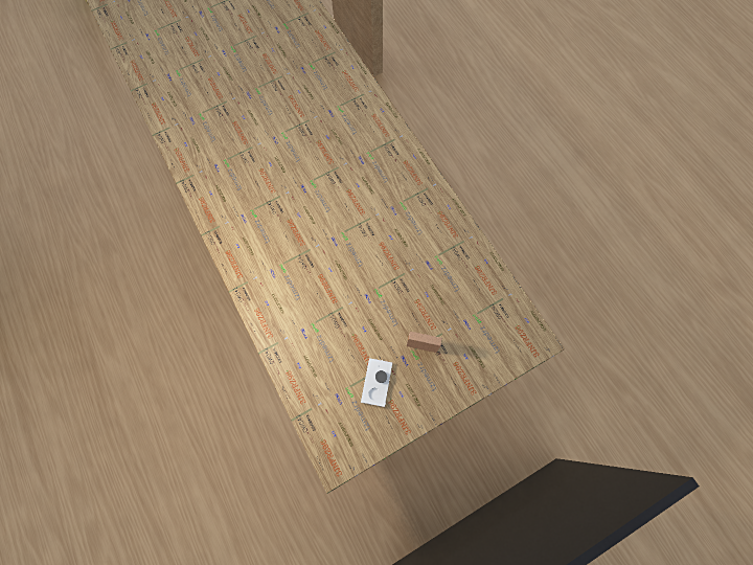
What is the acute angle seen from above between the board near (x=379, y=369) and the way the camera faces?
13 deg
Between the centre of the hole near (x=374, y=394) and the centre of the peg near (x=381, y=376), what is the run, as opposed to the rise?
4 centimetres
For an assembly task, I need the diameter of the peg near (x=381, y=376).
3 centimetres
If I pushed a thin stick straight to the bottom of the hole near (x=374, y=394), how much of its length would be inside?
1 centimetre
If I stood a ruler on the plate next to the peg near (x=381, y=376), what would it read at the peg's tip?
1 centimetre
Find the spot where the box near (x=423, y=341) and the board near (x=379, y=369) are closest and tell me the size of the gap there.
6 centimetres
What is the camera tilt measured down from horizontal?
72 deg
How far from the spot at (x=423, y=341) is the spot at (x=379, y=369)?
15 centimetres
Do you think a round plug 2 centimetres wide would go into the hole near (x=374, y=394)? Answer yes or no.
yes
